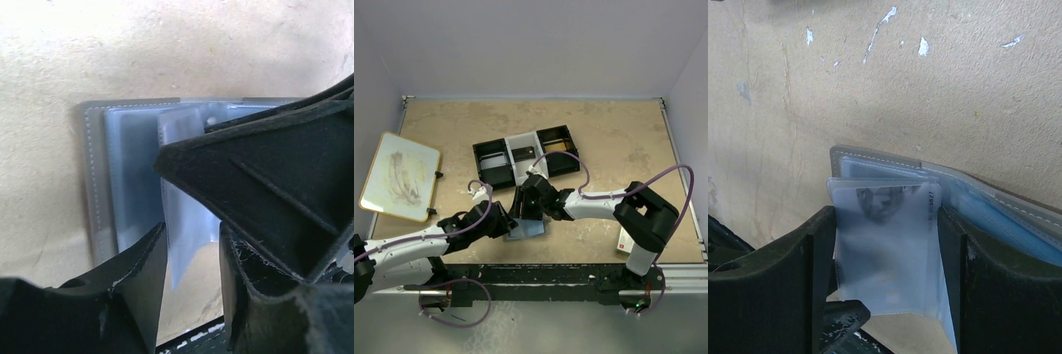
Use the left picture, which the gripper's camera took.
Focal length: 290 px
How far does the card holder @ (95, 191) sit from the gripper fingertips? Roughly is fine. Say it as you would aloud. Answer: Five centimetres.
